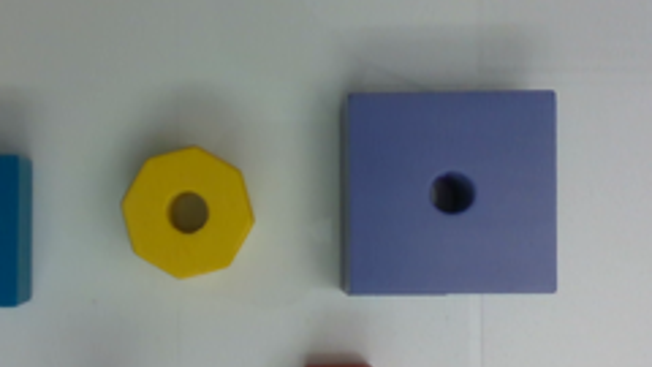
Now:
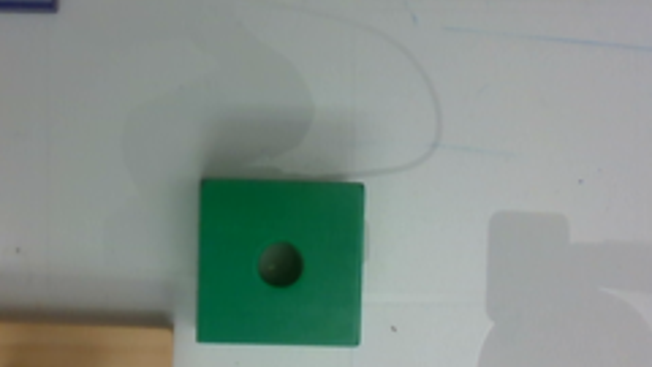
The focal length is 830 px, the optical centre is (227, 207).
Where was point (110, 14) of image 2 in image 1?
[578, 290]
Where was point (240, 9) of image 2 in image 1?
out of view
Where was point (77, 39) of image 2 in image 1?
[548, 313]
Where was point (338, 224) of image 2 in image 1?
out of view
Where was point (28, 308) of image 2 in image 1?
out of view
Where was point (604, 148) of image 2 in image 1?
out of view
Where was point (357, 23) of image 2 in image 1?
out of view
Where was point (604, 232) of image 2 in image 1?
out of view
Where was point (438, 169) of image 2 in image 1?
out of view
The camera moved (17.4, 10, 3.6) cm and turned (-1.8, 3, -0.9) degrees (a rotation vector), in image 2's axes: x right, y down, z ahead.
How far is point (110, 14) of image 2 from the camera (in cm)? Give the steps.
In image 1: (578, 290)
Lens distortion: small
With the camera's turn undone = (578, 290) rotated by (1.8, -3, 0.9) degrees = (526, 267)
Shift in x = 526 - 110 = 416 px
Pixels from centre = 526 - 227 = 299 px
Depth = (focal length * move right - pixels from centre * move ahead) / shift = (830 * 17.4 - 299 * 3.6) / 416 = (14442 - 1076.4) / 416 = 13365.6 / 416 = 32.1 cm
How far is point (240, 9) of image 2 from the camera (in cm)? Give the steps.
In image 1: out of view, so can't triangulate
Estimated depth ≈ 32.6 cm
